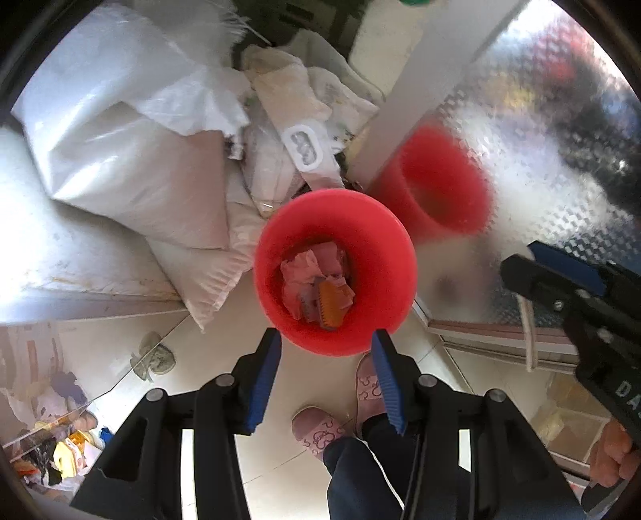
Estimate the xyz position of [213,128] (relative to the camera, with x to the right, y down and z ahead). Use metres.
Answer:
(-0.079, -0.102, 0.143)

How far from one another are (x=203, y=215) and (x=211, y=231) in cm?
4.2

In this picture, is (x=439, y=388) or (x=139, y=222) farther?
(x=139, y=222)

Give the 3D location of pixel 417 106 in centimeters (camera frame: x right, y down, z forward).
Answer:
(8.7, -15.0, 17.7)

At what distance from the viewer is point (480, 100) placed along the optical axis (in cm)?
13.0

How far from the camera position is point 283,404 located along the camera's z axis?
1.673 feet

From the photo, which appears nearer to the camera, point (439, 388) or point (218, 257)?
point (439, 388)

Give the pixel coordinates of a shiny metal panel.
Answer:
(541, 140)

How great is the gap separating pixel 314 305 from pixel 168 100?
1.319 ft

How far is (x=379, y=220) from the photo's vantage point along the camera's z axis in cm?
34.7

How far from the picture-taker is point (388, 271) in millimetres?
386

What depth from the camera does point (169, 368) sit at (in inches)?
18.25

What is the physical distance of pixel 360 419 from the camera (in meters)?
0.510

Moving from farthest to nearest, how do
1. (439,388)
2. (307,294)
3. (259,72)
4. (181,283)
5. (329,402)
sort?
1. (329,402)
2. (307,294)
3. (181,283)
4. (259,72)
5. (439,388)

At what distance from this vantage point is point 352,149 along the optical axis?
31.0 cm

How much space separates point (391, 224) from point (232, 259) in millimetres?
250

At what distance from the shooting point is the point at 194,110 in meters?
0.125

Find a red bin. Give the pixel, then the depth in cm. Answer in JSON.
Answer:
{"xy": [373, 256], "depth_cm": 42.8}

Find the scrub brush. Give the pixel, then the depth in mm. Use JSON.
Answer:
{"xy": [331, 306], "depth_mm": 428}

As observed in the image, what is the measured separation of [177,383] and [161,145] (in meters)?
0.547
